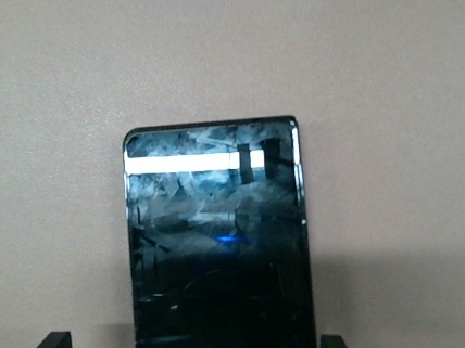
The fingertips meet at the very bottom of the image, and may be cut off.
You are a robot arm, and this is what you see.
TCP to the long black phone @ (218, 288) along tool axis	0.3 inches
Camera frame vertical offset sign from the gripper axis for the long black phone @ (218, 288)	up
the long black phone @ (218, 288) lateral position vs fingertips	right 0.3 inches
